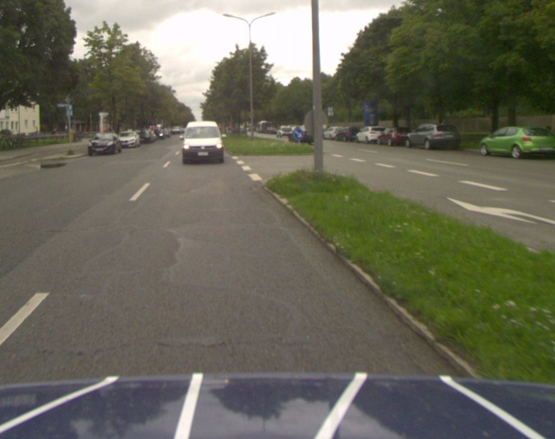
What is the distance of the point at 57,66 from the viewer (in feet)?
107

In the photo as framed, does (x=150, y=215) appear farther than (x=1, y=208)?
No

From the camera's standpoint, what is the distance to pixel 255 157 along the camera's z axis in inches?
945

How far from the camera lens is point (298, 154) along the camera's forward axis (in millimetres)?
24145

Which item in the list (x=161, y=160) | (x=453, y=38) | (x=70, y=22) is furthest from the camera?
(x=70, y=22)

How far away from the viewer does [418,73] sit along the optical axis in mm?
34084

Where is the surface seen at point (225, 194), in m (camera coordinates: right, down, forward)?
(-1.35, -0.63, 11.85)

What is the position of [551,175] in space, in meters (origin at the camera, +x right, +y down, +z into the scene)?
(8.16, -1.50, 16.41)

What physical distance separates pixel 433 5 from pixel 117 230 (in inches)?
1136

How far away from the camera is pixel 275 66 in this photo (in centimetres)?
4308

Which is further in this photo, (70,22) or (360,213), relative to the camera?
(70,22)

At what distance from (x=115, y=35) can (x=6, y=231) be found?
1629 inches

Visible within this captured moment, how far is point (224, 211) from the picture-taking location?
9.45 meters

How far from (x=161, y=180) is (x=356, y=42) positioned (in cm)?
3597

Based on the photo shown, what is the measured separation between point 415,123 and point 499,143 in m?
46.3

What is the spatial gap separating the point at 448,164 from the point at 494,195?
29.2ft

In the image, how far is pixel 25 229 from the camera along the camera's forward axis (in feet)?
25.6

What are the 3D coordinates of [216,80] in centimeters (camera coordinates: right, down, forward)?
(-686, -1518, 5116)

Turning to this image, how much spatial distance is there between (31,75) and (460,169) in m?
25.4

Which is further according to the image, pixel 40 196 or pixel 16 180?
pixel 16 180

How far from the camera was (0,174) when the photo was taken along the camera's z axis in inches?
700

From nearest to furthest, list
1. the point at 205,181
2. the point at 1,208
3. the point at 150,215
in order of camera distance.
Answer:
the point at 150,215 < the point at 1,208 < the point at 205,181

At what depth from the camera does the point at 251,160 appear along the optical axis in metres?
21.8
